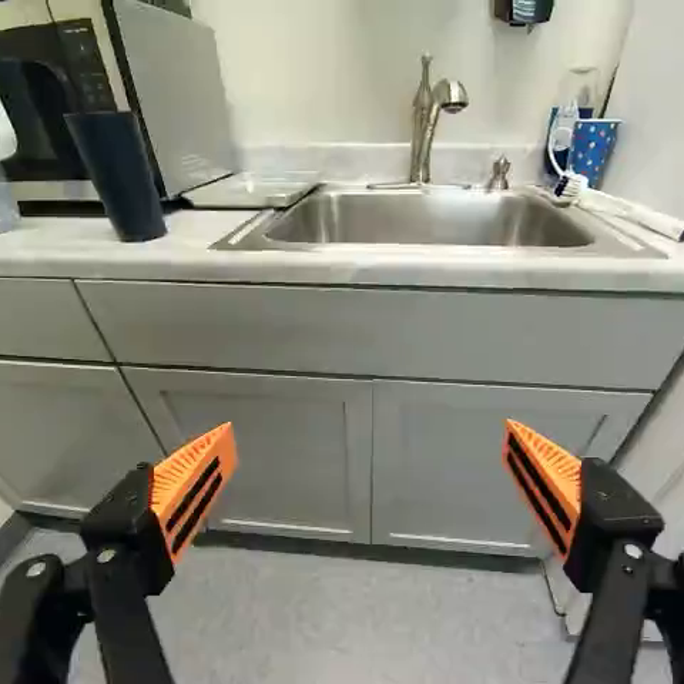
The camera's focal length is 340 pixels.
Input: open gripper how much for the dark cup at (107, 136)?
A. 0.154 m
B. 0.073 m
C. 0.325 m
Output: B
